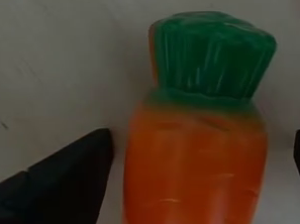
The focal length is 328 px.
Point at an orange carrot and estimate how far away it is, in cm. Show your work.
Position in the image: (198, 179)
Endpoints: (129, 136), (267, 148)
Size in pixels = sqrt((267 - 129)^2 + (148 - 136)^2) = 139 px
Actual size ≈ 3.5 cm
Depth = focal length * actual size / size in pixels = 328 * 3.5 / 139 = 8.3 cm
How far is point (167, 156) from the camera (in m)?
0.077
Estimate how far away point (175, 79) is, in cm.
8.4
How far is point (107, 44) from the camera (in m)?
0.098
